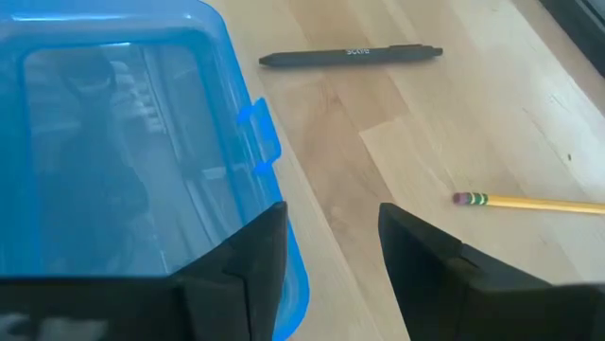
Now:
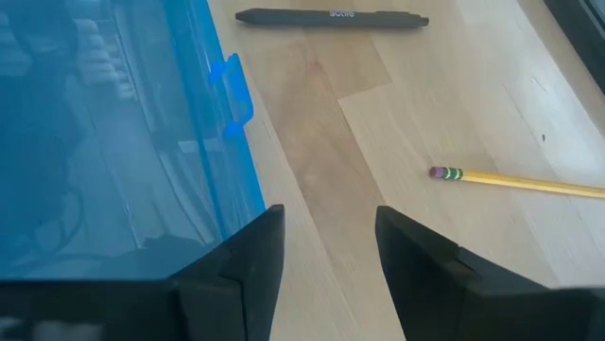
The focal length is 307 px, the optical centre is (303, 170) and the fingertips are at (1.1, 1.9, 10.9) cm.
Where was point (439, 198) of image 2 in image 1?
[464, 224]
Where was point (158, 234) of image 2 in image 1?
[184, 260]
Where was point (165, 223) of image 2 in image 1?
[191, 249]
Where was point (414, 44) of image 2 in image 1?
[430, 75]
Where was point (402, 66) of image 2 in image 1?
[419, 96]
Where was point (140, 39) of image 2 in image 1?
[168, 78]
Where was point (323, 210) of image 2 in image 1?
[351, 241]
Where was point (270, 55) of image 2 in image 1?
[293, 94]
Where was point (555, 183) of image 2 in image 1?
[586, 203]
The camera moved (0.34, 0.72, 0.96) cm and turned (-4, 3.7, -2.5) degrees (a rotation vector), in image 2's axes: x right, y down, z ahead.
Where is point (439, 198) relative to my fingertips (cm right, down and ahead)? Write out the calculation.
Match in image 1: (464, 224)
Lens distortion: small
Without the rotation = (464, 224) rotated by (4, -3.7, 2.5) degrees = (436, 207)
Parallax in y = 207 − 198 = 9 px, too small to triangulate
Estimated depth ≈ 19.9 cm
Right of the camera = (x − centre x) × depth ÷ focal length = (439 − 303) × 19.9 ÷ 307 = 8.8 cm
Down from the camera = (y − centre y) × depth ÷ focal length = (198 − 170) × 19.9 ÷ 307 = 1.8 cm
From the fingertips = (right, down, depth) − fingertips = (8.8, 1.8, 19.9) − (1.1, 1.9, 10.9) = (7.7, -0.1, 9.0) cm
Between the fingers? no
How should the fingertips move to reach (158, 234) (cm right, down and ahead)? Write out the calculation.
Match in image 1: (184, 260)
Lens distortion: small
Without the rotation = (184, 260) rotated by (4, -3.7, 2.5) degrees = (159, 234)
Parallax in x = 159 − 158 = 1 px, too small to triangulate
Estimated depth ≈ 15.5 cm
Right of the camera = (x − centre x) × depth ÷ focal length = (158 − 303) × 15.5 ÷ 307 = -7.3 cm
Down from the camera = (y − centre y) × depth ÷ focal length = (234 − 170) × 15.5 ÷ 307 = 3.2 cm
From the fingertips = (right, down, depth) − fingertips = (-7.3, 3.2, 15.5) − (1.1, 1.9, 10.9) = (-8.4, 1.3, 4.6) cm
Between the fingers? no
